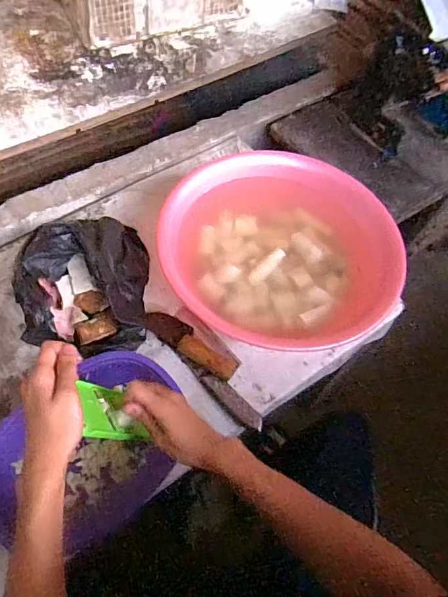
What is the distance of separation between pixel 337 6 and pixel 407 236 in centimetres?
84.0

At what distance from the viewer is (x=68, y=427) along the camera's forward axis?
40.8cm

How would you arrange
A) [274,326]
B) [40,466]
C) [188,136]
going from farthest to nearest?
[188,136], [274,326], [40,466]

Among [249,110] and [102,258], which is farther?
[249,110]

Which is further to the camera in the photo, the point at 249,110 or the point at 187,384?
the point at 249,110

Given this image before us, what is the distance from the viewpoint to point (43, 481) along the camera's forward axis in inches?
15.13

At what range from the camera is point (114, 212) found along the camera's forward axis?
35.03 inches

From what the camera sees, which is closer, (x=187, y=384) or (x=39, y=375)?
(x=39, y=375)

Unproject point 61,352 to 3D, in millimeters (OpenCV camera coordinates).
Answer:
(-177, 59, 451)

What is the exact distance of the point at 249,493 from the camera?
49.9 centimetres

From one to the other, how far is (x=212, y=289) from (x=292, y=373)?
20.1 cm

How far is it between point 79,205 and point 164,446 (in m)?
0.58

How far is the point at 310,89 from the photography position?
3.771 ft

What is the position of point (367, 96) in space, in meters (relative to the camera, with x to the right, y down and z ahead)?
(0.304, -0.436, 0.977)

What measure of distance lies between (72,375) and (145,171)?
2.047 feet

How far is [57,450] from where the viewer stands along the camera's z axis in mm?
398

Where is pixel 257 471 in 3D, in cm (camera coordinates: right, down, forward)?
(3.7, 19.9, 50.5)

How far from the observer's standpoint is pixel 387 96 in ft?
3.09

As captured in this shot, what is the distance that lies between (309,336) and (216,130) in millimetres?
553

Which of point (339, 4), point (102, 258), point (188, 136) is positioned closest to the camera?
point (102, 258)

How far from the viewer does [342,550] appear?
45.1 centimetres

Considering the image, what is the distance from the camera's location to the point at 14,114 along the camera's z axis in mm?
937

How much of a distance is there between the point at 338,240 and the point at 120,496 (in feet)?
1.90
